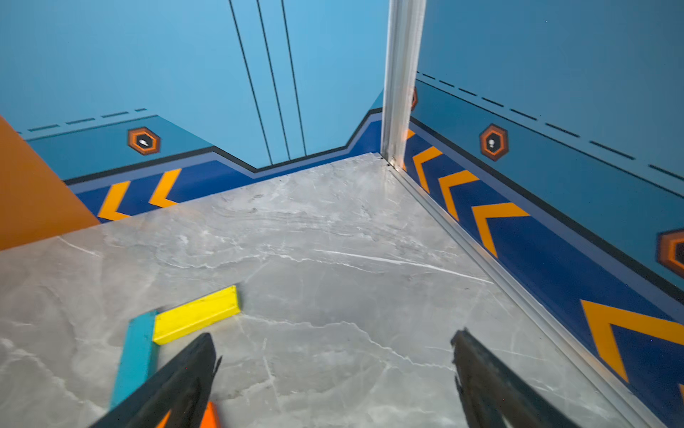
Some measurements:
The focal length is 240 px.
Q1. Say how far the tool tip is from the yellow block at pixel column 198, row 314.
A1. ~0.249 m

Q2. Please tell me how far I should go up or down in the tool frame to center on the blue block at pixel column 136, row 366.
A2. Down 0.154 m

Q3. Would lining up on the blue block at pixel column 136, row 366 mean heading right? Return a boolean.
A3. False

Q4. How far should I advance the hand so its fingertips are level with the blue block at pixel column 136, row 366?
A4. ~0.086 m

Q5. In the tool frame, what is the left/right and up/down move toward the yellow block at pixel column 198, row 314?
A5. Left 0.160 m; down 0.137 m

